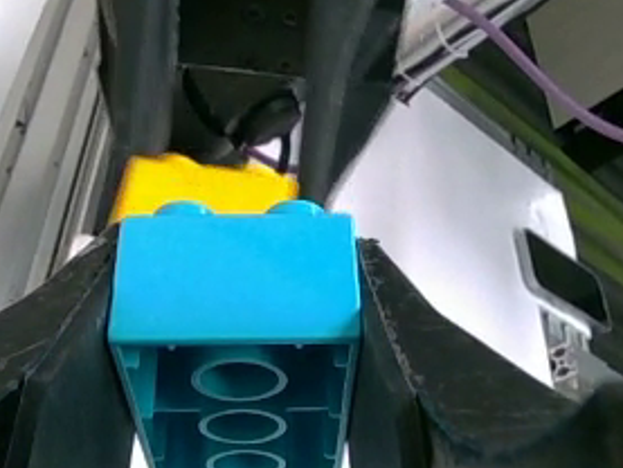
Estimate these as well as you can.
Q1. depth from camera for the point at x=432, y=325
Report lengths in metres.
A1. 0.103 metres

Q2. depth from camera for the point at x=192, y=424
Report lengths in metres.
A2. 0.142 metres

Q3. depth from camera for the point at x=432, y=237
Report lengths in metres.
A3. 0.836 metres

Q4. depth from camera for the point at x=133, y=100
Report lengths in metres.
A4. 0.182 metres

Q5. depth from camera for the point at x=307, y=289
Report lengths in metres.
A5. 0.116 metres

Q6. depth from camera for the point at x=419, y=424
Report lengths in metres.
A6. 0.075 metres

Q7. If I'm looking through this camera, how far away is the point at x=563, y=365 (metres)?
A7. 0.893 metres

